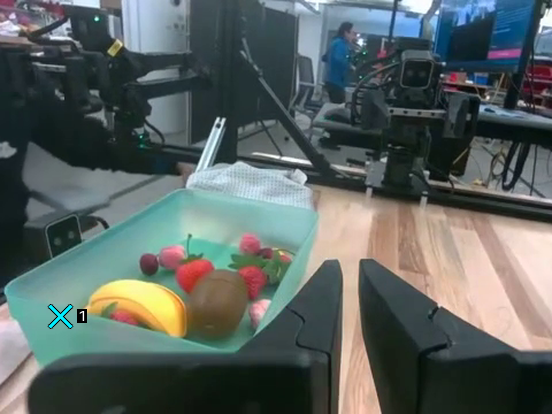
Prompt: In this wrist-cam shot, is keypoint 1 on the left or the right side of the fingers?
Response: Hmm, left.

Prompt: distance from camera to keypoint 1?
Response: Its depth is about 25.0 centimeters.

